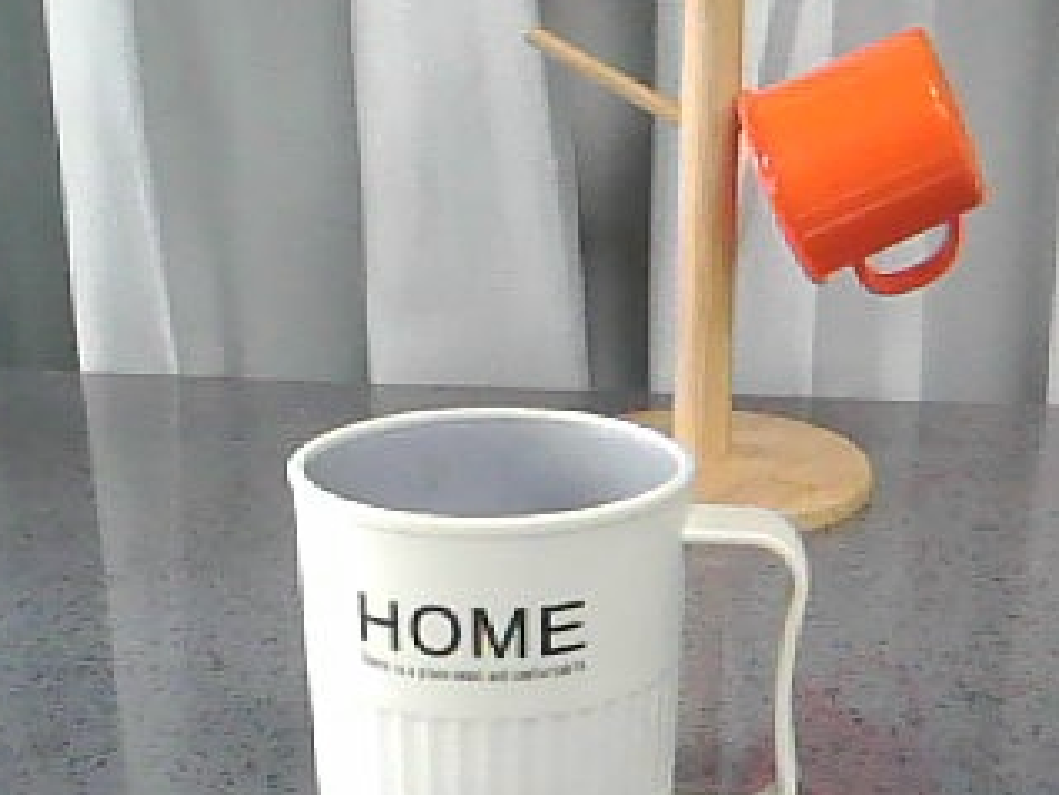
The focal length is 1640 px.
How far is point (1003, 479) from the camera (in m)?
0.642
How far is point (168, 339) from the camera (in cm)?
75.9
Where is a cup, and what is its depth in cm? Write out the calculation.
Pixel: (863, 151)
Opposite edges: (776, 211), (970, 137)
Apparent size = √((970 - 776)² + (211 - 137)²) = 208 px
Real size ≈ 6.9 cm
Distance = focal length × real size / apparent size = 1640 × 6.9 / 208 = 54.4 cm
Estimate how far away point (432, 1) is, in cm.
70.7
